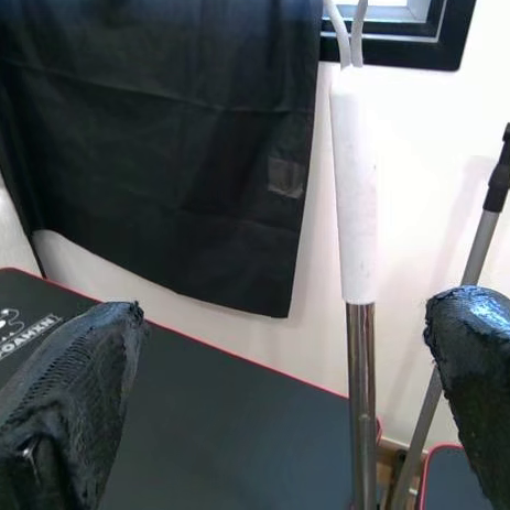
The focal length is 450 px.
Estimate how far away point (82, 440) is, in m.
0.07
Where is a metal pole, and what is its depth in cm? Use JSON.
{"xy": [359, 314], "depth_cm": 24.3}
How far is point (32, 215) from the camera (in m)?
1.00
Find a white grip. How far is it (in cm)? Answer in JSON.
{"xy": [354, 156], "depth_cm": 21.0}
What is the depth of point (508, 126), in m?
0.54
